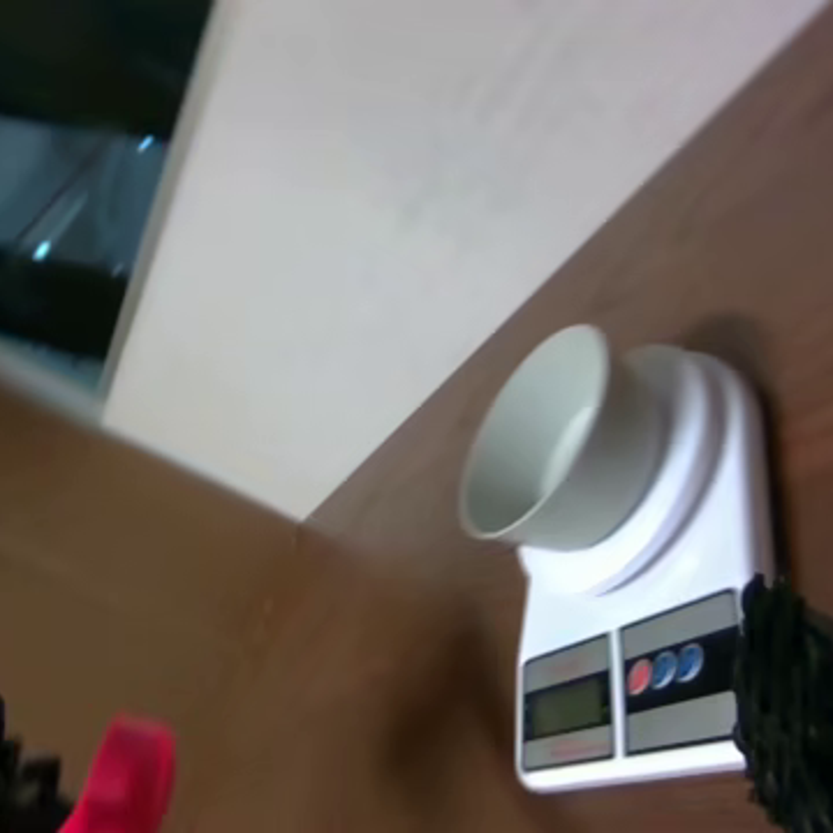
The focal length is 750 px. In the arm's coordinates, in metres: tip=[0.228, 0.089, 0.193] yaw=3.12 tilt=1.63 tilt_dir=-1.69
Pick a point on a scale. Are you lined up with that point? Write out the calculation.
Scale: pixel (628, 704)
Where the gripper would land if it went straight down: right of the picture
Offset right in the picture ≈ -0.072 m
Offset up in the picture ≈ 0.189 m
Picture right, in the arm's axes = (cos(yaw), sin(yaw)) = (cos(3.12), sin(3.12)) = (-1.000, 0.022)
Picture up, in the arm's axes = (-sin(yaw), cos(yaw)) = (-0.022, -1.000)
Move = offset right × picture right + offset up × picture up = -0.072 × (-1.000, 0.022) + 0.189 × (-0.022, -1.000) = (0.068, -0.191) m
New position = tip + move = (0.228, 0.089) + (0.068, -0.191) = (0.296, -0.102) m
Distance to move = √(0.068² + (-0.191)²) = 0.203 m
Lined up (within 0.02 m)? 0.203 ≥ 0.02, so no
